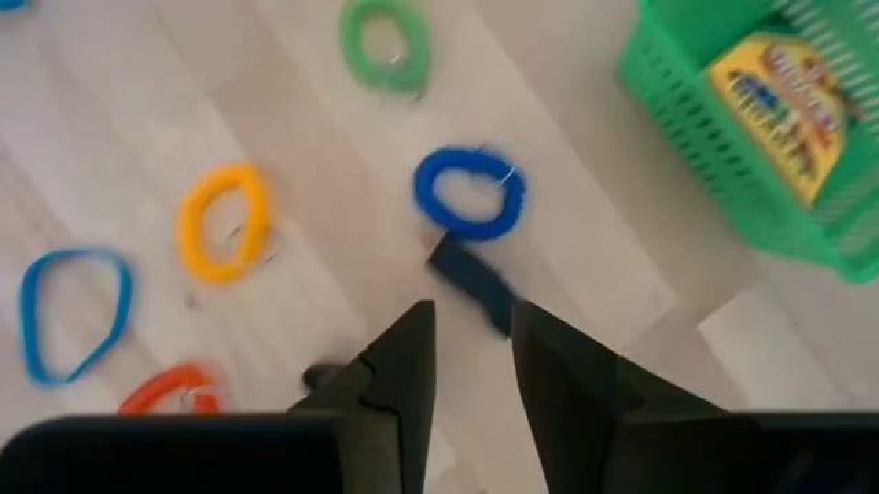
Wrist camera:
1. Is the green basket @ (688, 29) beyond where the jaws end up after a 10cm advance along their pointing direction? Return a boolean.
True
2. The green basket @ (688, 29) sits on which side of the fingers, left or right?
Right, judging by the image.
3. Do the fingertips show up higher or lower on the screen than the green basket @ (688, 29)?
The fingertips are lower in the camera image.
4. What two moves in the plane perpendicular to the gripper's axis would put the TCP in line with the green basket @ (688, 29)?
Shift 12.6cm right and 8.0cm up.
